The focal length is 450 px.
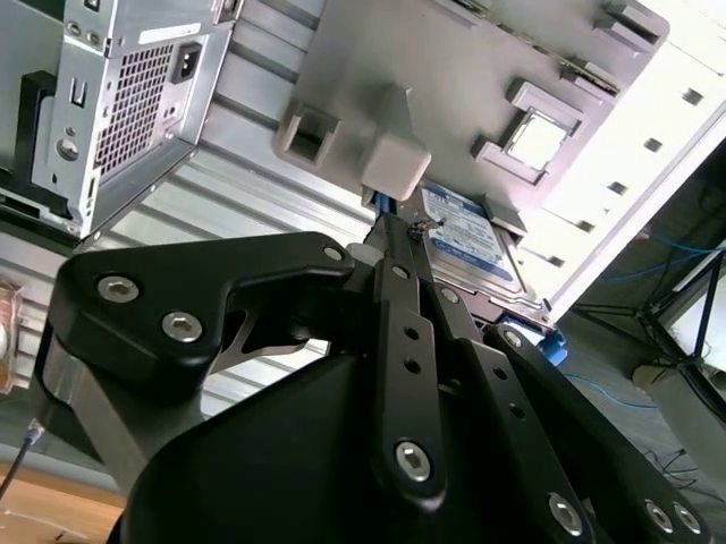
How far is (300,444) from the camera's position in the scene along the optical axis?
2.62 inches

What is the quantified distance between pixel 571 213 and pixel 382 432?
0.364 m

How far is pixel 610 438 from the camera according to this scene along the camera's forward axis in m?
0.093

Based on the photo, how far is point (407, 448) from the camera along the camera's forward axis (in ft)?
0.216

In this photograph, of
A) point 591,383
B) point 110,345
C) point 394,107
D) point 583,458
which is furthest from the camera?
point 591,383

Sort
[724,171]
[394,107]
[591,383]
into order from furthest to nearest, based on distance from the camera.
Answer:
1. [591,383]
2. [724,171]
3. [394,107]

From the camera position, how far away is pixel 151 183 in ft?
0.931

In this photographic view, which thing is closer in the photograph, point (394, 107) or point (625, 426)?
point (394, 107)

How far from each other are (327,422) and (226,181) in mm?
336

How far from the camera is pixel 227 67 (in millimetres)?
327

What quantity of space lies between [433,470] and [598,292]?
1477mm

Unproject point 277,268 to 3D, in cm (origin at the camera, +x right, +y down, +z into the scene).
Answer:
(-1.8, 0.0, 9.8)

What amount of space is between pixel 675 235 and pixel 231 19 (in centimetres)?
136.3

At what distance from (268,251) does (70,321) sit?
4.3cm

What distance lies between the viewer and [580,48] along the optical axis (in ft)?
0.995

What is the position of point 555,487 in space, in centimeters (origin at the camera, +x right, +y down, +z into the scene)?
(3.0, 3.4, 6.9)

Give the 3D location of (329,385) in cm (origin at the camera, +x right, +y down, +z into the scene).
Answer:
(-0.6, 2.1, 8.1)

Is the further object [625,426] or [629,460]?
[625,426]

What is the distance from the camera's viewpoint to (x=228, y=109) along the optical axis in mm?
343

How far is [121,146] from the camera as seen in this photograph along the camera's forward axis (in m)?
0.254

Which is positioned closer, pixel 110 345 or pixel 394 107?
pixel 110 345

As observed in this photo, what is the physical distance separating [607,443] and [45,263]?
1.596 ft

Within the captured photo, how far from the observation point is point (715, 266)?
1.111 metres
